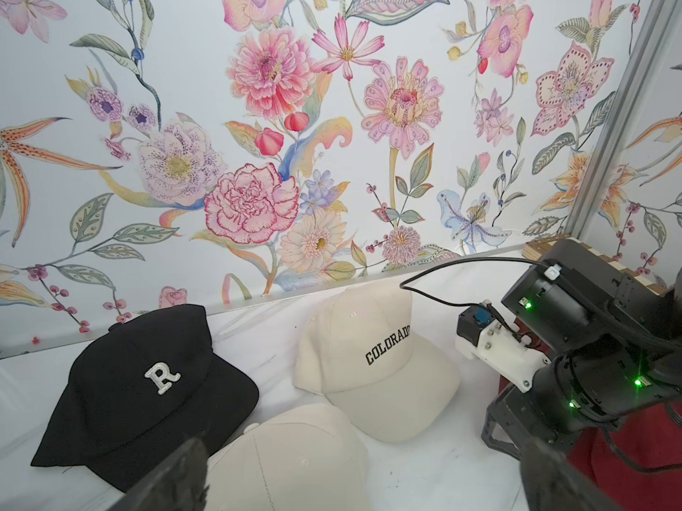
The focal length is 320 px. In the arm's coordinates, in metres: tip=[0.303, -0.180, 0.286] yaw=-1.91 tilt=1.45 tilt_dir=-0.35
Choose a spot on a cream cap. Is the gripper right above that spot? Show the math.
Cream cap: pixel (289, 492)
Spot straight below the gripper: below the picture
Gap right in the picture ≈ -0.054 m
Gap up in the picture ≈ 0.067 m
Picture right, in the arm's axes = (cos(yaw), sin(yaw)) = (cos(-1.91), sin(-1.91)) = (-0.333, -0.943)
Picture up, in the arm's axes = (-sin(yaw), cos(yaw)) = (0.943, -0.333)
Move = gap right · picture right + gap up · picture up = -0.054 · (-0.333, -0.943) + 0.067 · (0.943, -0.333) = (0.081, 0.029) m
Target = tip + move = (0.303, -0.180) + (0.081, 0.029) = (0.384, -0.151) m
Distance to move = √(0.081² + 0.029²) = 0.086 m
Lined up (within 0.02 m)? 0.086 ≥ 0.02, so no
